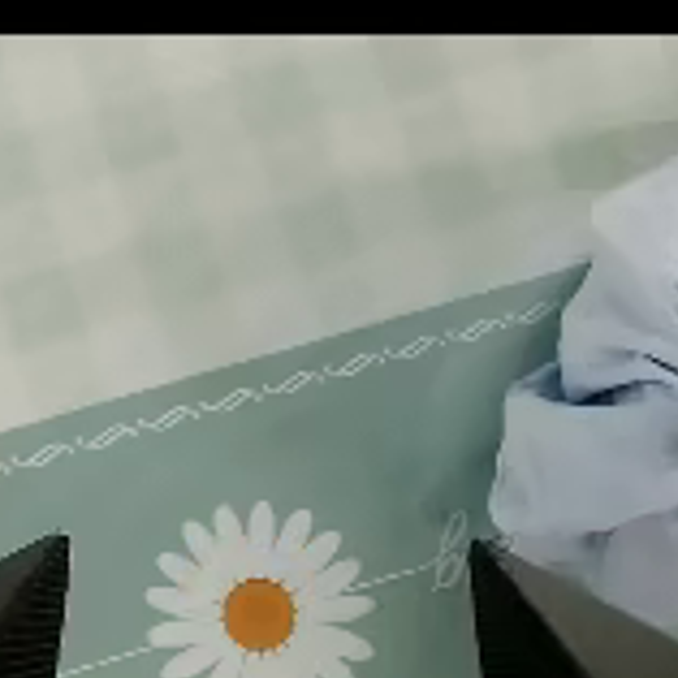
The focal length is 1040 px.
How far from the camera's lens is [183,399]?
0.548m

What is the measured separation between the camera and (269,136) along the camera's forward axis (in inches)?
22.57

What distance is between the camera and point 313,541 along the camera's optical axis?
0.544 metres

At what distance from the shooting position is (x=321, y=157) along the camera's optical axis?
0.575 meters

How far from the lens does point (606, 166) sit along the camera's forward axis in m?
0.591

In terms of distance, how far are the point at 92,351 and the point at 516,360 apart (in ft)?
0.747

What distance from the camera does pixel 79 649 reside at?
20.58 inches

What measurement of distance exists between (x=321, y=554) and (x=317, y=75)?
262 millimetres

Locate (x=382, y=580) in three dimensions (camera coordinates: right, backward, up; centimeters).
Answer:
(2.3, -54.4, -12.8)

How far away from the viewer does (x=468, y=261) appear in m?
0.575

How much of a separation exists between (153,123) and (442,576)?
0.950 feet

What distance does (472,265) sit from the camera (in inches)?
22.63

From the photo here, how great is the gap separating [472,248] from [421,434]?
0.106 m

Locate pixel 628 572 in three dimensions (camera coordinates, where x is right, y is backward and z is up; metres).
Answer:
(0.155, -0.558, -0.125)

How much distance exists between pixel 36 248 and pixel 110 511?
0.479 ft

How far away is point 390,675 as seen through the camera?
0.537m

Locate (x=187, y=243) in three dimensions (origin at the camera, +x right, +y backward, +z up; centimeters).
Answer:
(-8.1, -56.0, 5.1)

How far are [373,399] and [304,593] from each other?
0.110 metres
